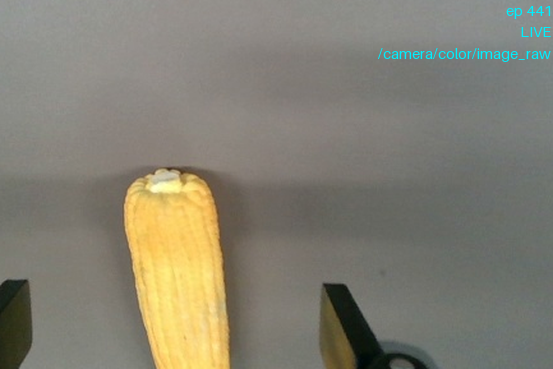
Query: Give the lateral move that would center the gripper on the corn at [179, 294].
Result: 6 mm to the left
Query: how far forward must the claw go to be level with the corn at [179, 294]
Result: 94 mm
